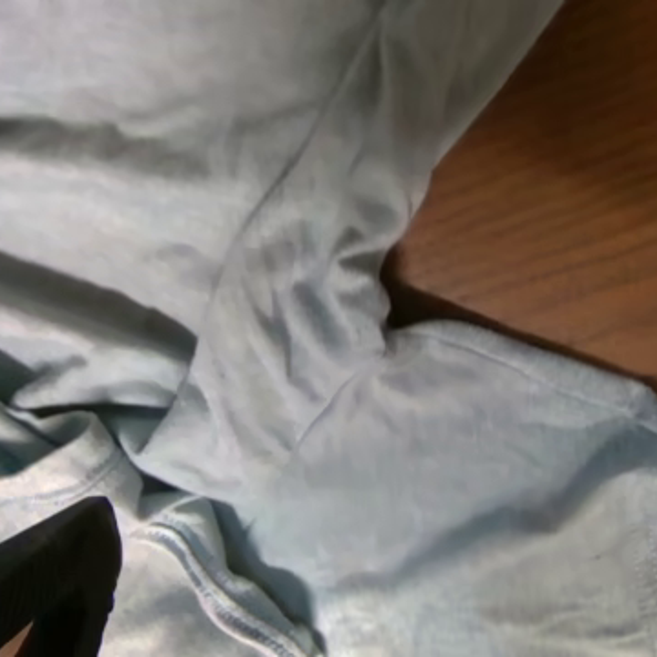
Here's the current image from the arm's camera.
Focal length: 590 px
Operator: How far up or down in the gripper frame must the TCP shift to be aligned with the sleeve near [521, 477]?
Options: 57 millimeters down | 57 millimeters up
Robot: 57 millimeters down
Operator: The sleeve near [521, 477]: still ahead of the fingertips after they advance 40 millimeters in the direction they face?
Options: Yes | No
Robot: Yes
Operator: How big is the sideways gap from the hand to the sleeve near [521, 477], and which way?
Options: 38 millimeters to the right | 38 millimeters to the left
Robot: 38 millimeters to the right
